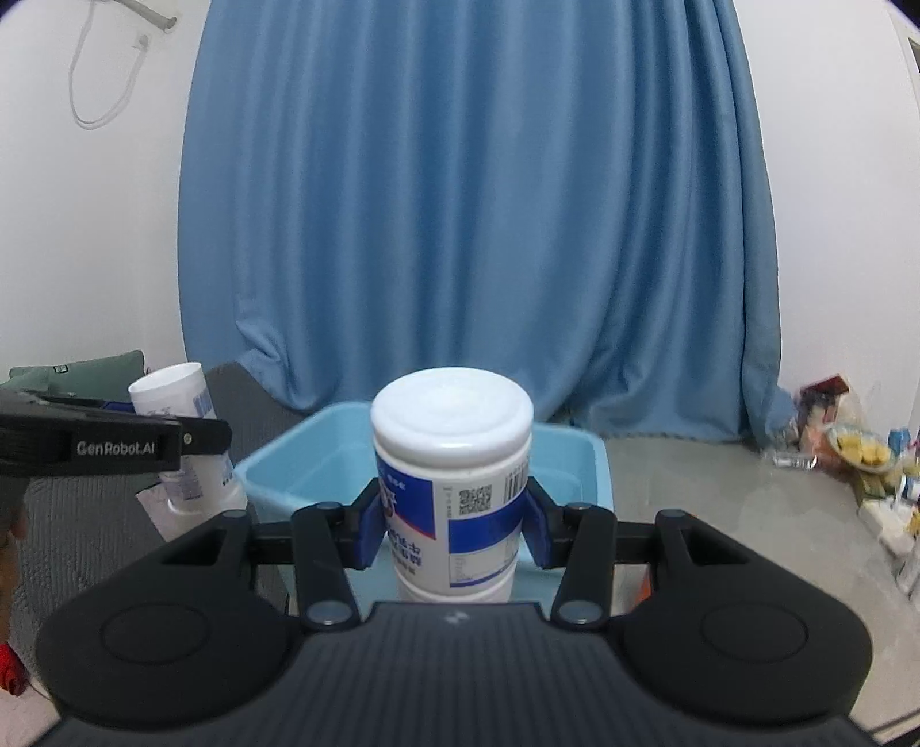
How far apart are the light blue storage bin at pixel (324, 460) and the blue label at pixel (467, 535) in real space, point to point, in centimetres? 40.1 cm or so.
Ignore everything else; how wide is the white lid at pixel (452, 418), in centimetres? It's about 4.0 cm across.
Find the distance between the blue label at pixel (467, 535) and the camera. (in centimetres) The camera is 10.7 cm from the blue label at pixel (467, 535).
Which is nearer to the camera, would you say: the light blue storage bin or the white lid at pixel (452, 418)? I'd say the white lid.
